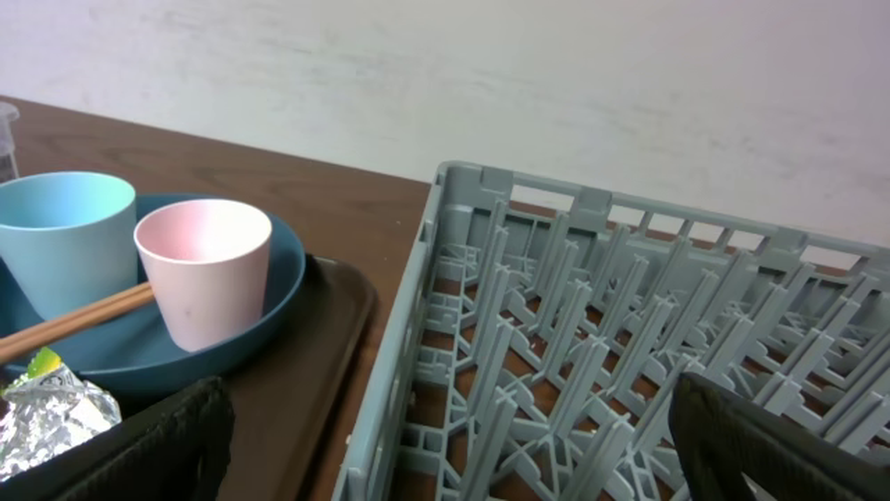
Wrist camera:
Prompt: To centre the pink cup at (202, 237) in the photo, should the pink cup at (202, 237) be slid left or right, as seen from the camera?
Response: right

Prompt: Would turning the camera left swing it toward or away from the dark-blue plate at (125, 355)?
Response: toward

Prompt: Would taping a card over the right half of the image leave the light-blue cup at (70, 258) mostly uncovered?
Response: yes

